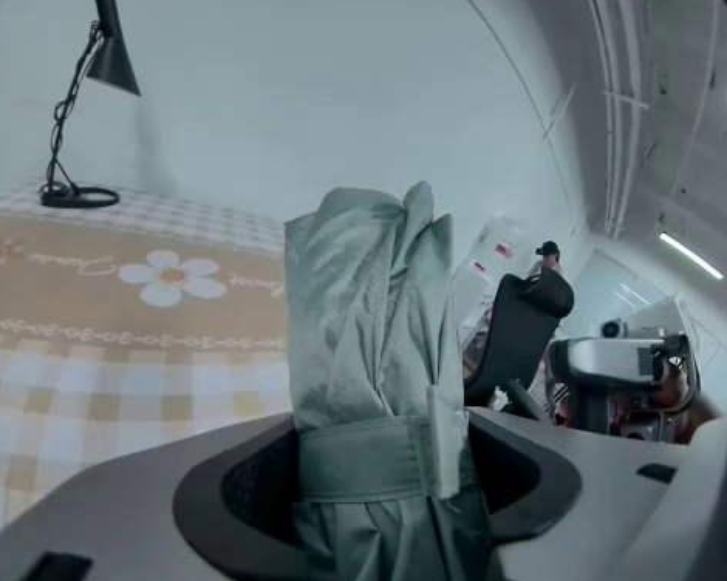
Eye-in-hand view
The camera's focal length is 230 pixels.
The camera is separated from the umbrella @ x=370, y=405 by 9 cm.
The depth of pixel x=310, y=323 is 11 cm.
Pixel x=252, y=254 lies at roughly 53 cm from the camera.
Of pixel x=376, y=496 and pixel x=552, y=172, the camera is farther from pixel x=552, y=172.
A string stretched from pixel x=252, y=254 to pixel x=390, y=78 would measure 87 cm.
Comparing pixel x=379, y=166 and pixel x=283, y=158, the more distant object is pixel x=379, y=166.
